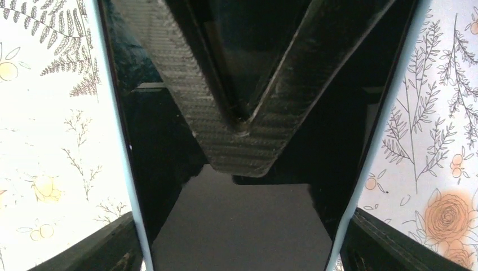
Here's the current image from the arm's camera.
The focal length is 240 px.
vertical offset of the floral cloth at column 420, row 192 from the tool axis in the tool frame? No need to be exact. 48 mm down
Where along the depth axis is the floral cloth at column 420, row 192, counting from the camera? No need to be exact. 188 mm
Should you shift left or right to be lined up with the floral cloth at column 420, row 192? right
